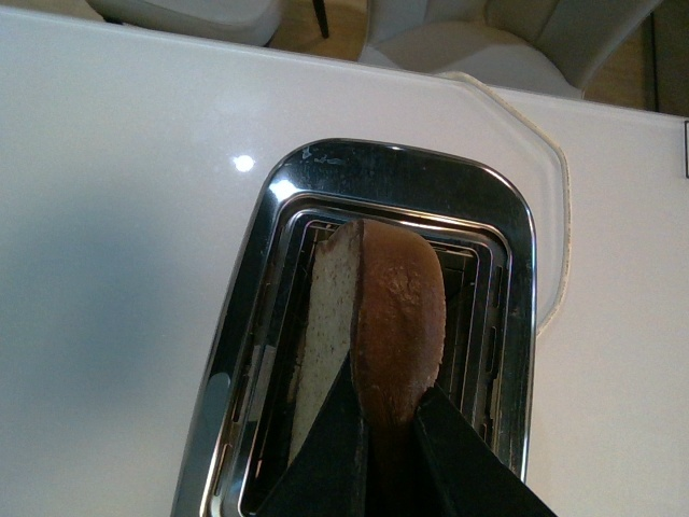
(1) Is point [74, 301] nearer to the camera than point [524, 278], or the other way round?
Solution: point [524, 278]
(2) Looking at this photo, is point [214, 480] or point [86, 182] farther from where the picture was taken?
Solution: point [86, 182]
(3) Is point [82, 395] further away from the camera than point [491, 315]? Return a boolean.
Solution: true
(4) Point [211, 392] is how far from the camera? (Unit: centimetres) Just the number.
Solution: 20.3
